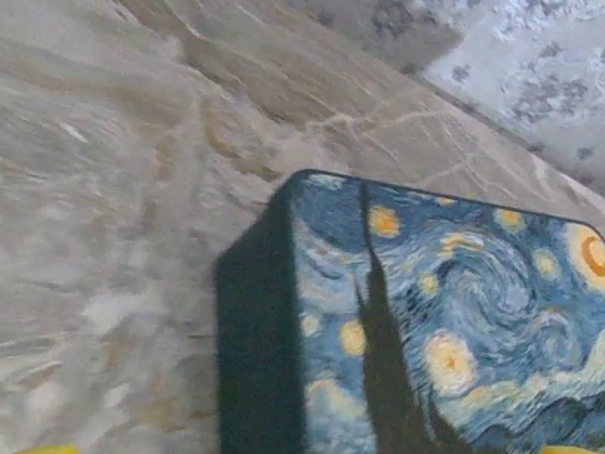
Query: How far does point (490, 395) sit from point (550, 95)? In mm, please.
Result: 246
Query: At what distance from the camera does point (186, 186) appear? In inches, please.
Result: 10.5
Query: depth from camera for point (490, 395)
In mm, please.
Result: 205
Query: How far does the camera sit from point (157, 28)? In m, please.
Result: 0.296
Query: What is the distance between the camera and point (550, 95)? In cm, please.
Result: 38.1
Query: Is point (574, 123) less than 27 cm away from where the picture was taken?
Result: No.
